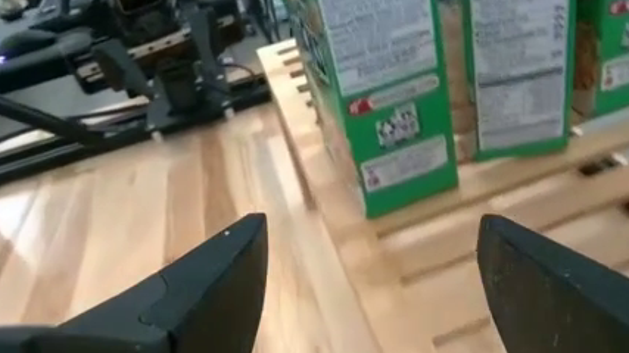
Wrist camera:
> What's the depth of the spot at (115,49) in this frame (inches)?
The depth of the spot at (115,49) is 18.9 in.
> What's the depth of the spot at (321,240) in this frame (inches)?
The depth of the spot at (321,240) is 18.5 in.
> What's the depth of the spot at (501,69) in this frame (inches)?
The depth of the spot at (501,69) is 7.2 in.
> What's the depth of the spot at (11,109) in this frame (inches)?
The depth of the spot at (11,109) is 25.2 in.
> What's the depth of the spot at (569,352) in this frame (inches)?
The depth of the spot at (569,352) is 2.8 in.
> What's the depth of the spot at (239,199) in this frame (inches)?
The depth of the spot at (239,199) is 21.8 in.
